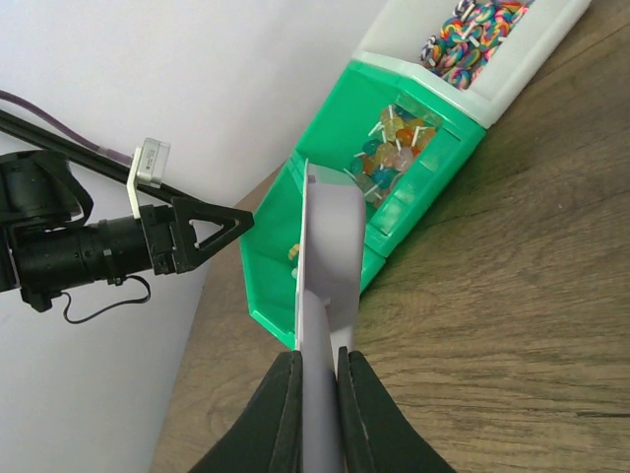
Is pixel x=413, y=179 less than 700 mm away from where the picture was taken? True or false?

true

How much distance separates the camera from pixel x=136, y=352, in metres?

0.75 m

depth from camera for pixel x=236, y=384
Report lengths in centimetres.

51 cm

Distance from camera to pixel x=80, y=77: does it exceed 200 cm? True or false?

false

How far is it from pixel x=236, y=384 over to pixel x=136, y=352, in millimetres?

347 mm

